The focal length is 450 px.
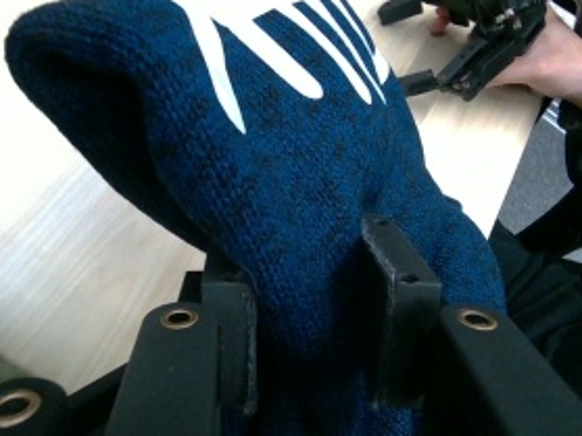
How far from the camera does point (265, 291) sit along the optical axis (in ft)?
0.26

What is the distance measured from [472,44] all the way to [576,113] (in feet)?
0.52

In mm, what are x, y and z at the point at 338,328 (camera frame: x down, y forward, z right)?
(21, 88, 9)

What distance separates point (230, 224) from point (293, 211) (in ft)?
0.04

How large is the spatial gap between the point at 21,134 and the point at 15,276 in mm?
106

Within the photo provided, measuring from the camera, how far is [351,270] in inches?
3.59

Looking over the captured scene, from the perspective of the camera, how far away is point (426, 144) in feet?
1.42

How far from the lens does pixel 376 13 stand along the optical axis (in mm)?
461

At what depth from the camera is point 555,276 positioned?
519 mm

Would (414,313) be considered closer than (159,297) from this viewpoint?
Yes

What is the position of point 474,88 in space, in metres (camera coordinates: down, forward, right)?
(-0.109, 0.392, 0.154)

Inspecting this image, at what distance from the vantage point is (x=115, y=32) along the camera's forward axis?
2.69 inches

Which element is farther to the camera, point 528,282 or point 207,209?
point 528,282

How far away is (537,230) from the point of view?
0.66 meters

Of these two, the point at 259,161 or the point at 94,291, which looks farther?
the point at 94,291

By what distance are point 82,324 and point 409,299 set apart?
283mm

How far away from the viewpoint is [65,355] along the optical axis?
291 millimetres

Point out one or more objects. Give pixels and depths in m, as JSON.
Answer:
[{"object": "blue knit", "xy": [278, 157], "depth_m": 0.085}]
